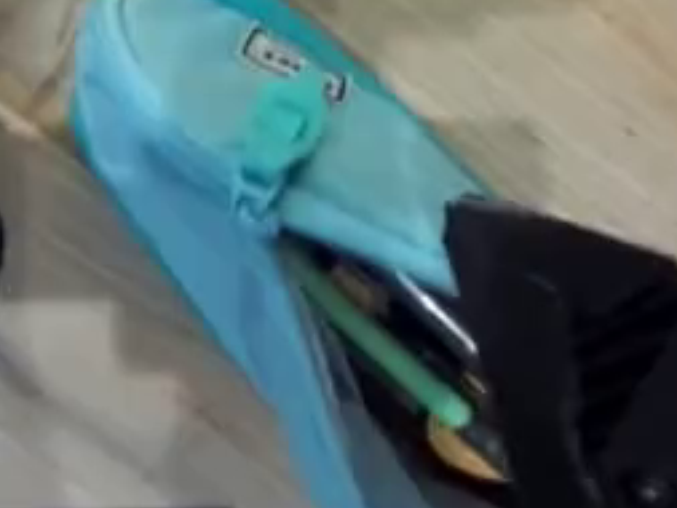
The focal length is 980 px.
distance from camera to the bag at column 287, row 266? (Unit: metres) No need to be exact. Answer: 0.24 metres
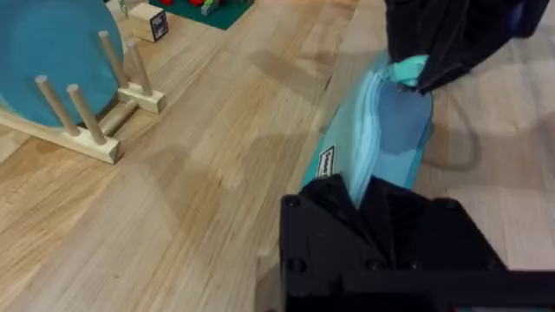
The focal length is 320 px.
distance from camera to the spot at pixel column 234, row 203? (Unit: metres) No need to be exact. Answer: 0.26 metres
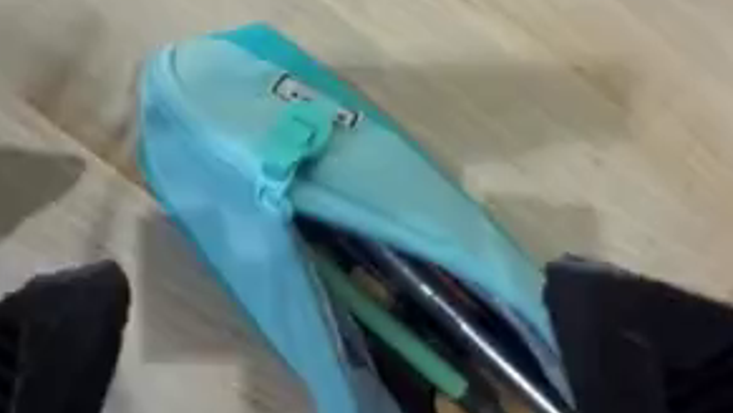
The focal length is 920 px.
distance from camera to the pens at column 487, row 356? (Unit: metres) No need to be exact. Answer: 0.34 metres
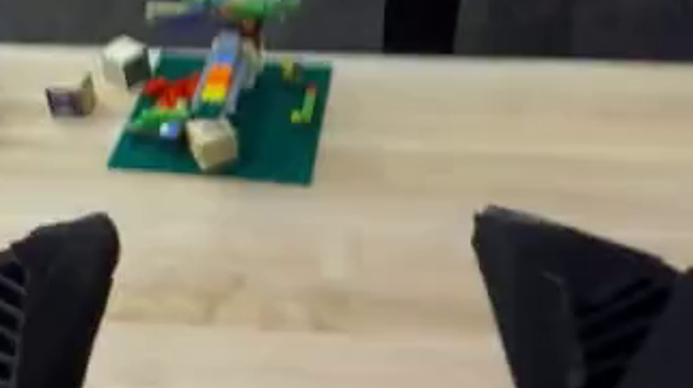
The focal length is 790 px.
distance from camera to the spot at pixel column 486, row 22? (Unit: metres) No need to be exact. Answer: 2.36 metres
